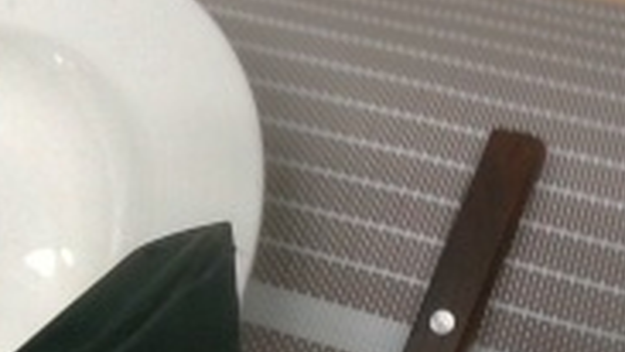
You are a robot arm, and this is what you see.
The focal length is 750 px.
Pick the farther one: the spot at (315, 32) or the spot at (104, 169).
Probably the spot at (315, 32).
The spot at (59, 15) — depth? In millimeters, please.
Somewhere near 227 mm.
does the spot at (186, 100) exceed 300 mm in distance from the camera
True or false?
False
